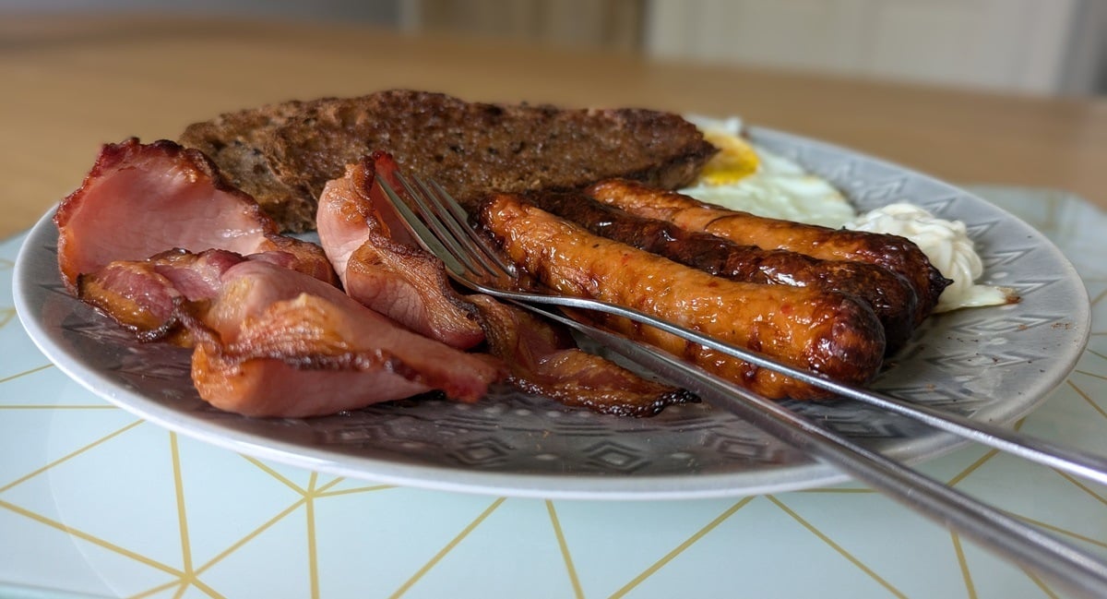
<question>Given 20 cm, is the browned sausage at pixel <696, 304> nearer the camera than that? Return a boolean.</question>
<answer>false</answer>
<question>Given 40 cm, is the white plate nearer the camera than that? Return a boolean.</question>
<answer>true</answer>
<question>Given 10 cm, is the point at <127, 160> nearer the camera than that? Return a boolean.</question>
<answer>false</answer>
